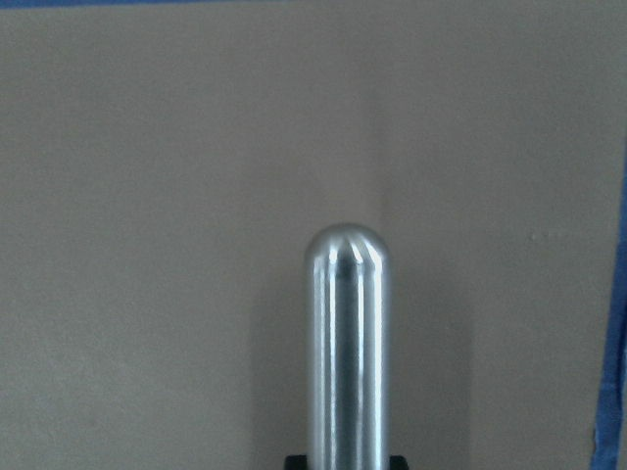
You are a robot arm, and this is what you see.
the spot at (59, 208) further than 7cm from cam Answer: Yes
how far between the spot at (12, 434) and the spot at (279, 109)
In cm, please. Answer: About 16.7cm
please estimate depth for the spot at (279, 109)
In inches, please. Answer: About 6.0in
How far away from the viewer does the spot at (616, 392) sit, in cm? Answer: About 16.0cm
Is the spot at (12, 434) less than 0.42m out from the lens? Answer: Yes
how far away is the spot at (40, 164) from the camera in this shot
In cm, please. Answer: About 16.1cm
